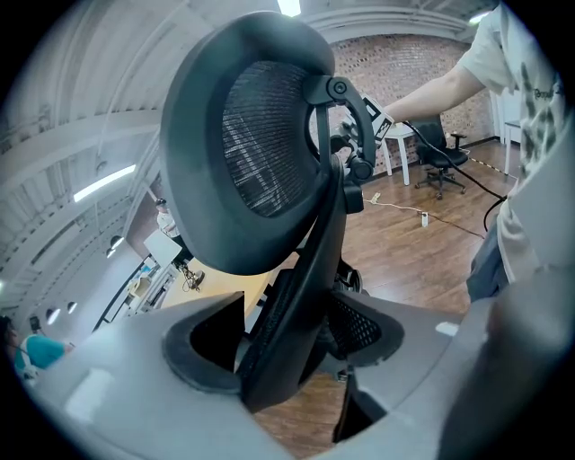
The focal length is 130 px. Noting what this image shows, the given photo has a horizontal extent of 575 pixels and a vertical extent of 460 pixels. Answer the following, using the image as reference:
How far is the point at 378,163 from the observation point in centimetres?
202.8

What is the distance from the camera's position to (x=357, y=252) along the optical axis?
128.7 cm

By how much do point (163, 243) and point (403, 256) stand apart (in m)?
1.78

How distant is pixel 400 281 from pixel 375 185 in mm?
1766

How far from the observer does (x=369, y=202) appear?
5.841 ft

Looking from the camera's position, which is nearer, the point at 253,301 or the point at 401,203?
the point at 253,301

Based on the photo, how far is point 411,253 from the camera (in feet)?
3.08

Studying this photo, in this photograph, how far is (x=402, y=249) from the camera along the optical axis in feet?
3.34

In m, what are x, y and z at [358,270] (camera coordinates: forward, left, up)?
(1.124, -0.656, -0.410)

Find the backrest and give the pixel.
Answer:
(261, 154)

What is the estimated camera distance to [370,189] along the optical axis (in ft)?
6.64

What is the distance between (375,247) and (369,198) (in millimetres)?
991

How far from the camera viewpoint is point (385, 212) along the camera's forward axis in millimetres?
1472

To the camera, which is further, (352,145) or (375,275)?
(375,275)

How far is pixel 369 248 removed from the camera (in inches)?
48.96

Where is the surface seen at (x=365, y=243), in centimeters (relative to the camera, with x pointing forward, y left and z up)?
(131.6, -82.6, -18.8)

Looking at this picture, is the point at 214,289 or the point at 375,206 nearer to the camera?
the point at 214,289

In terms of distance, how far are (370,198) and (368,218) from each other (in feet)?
1.67
